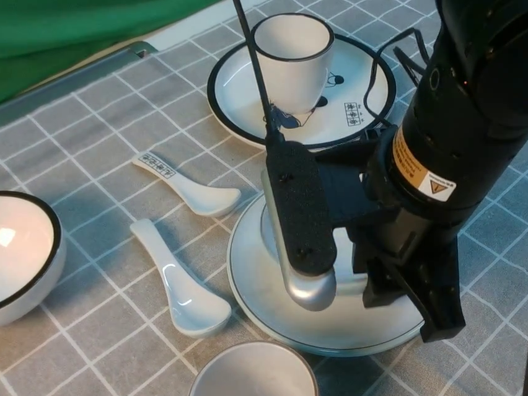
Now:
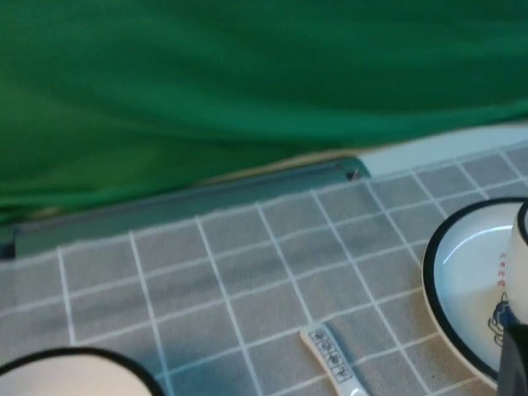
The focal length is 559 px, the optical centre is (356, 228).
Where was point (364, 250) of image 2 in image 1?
[165, 100]
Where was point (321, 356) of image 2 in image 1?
[151, 167]
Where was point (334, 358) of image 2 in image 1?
[160, 166]
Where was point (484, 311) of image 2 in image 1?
[260, 112]
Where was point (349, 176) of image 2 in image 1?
[140, 55]
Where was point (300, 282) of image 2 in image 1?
[122, 132]
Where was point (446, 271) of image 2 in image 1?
[226, 95]
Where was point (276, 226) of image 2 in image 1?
[92, 103]
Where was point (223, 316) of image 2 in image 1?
[72, 167]
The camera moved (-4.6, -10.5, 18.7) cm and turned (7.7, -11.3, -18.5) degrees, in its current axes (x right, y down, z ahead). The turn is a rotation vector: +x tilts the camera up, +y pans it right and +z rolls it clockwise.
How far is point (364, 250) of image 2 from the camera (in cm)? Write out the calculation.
Same point in image 1: (165, 100)
Lens distortion: small
Corrected for the turn = (165, 100) rotated by (-7.7, 11.3, 18.5) degrees = (318, 146)
Parallax in y = 146 - 250 = -104 px
Pixels from centre = 146 - 228 = -82 px
Depth = (focal length * move down - pixels from centre * move ahead) / parallax = (559 * (-10.5) - (-82) * 18.7) / (-104) = (-5869.5 - (-1533.4)) / (-104) = -4336.1 / (-104) = 41.7 cm
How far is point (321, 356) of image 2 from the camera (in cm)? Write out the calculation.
Same point in image 1: (151, 167)
Lens distortion: small
Corrected for the turn = (151, 167) rotated by (-7.7, 11.3, 18.5) degrees = (285, 201)
Parallax in y = 201 - 356 = -155 px
Pixels from centre = 201 - 228 = -27 px
Depth = (focal length * move down - pixels from centre * move ahead) / parallax = (559 * (-10.5) - (-27) * 18.7) / (-155) = (-5869.5 - (-504.9)) / (-155) = -5364.6 / (-155) = 34.6 cm
